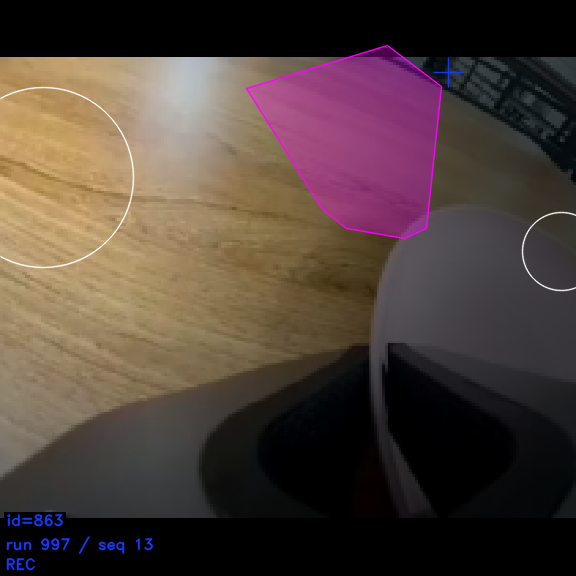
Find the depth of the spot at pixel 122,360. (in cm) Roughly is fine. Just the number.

11

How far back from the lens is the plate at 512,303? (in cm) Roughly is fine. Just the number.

16

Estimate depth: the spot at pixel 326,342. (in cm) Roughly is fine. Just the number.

13

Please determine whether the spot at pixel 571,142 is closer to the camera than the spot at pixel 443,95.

no

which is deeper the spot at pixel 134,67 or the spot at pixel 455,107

spot at pixel 455,107

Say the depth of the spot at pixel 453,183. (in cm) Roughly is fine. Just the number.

25

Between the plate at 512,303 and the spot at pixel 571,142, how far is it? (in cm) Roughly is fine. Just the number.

114

